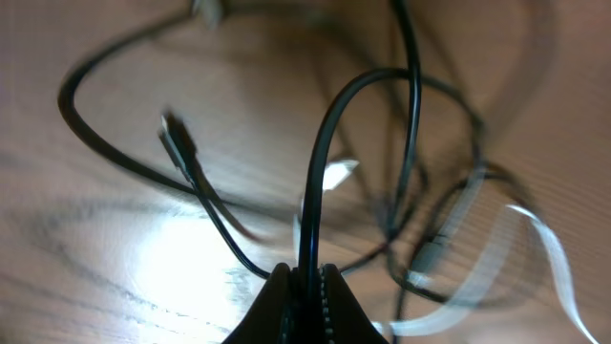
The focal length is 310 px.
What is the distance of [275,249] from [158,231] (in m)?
0.069

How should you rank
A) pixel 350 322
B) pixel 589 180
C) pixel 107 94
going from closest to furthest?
pixel 350 322, pixel 107 94, pixel 589 180

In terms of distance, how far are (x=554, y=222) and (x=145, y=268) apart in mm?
290

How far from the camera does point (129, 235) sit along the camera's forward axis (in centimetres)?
17.6

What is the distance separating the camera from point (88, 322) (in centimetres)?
18.7

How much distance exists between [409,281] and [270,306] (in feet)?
0.604

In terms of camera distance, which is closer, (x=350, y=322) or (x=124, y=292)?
(x=350, y=322)

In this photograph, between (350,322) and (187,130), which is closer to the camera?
(350,322)

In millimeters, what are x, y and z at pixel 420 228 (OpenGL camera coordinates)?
(77, -39, -213)

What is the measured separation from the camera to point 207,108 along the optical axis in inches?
6.42

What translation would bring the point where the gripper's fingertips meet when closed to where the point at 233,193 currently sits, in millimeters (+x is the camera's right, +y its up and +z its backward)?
(-42, 21, -84)

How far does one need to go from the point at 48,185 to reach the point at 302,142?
13.5cm

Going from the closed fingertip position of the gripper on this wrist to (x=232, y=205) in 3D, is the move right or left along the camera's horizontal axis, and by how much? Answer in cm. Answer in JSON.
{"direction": "left", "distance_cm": 4.3}

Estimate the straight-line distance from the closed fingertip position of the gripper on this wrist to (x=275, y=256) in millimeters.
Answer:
106

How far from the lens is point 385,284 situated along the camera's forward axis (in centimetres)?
22.1

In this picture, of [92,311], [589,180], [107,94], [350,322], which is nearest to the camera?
[350,322]

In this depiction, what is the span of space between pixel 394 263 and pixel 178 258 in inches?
5.63

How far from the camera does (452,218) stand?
21.5cm

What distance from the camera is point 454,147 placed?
0.650 ft

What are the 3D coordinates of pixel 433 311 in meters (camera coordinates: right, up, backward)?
(0.098, -0.108, -0.239)

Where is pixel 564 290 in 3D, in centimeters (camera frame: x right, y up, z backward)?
(21.8, -10.0, -26.0)

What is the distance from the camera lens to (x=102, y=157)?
160 mm

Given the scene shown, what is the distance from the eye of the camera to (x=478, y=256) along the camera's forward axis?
0.756 feet

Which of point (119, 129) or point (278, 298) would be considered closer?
point (278, 298)

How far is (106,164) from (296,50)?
0.383 ft

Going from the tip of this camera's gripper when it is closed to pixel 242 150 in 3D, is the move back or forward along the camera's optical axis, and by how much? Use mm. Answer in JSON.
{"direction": "forward", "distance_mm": 78}

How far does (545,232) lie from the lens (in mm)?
236
